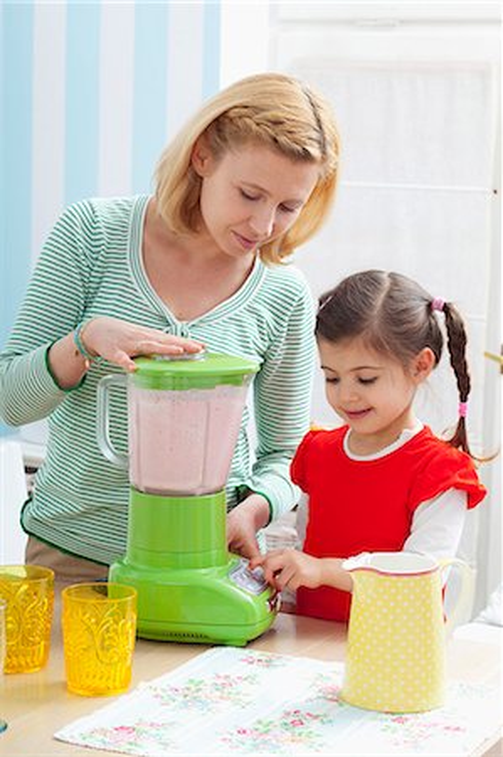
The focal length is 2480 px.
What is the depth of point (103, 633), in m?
2.803
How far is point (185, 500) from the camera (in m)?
2.997
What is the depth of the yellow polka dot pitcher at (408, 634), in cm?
280.2
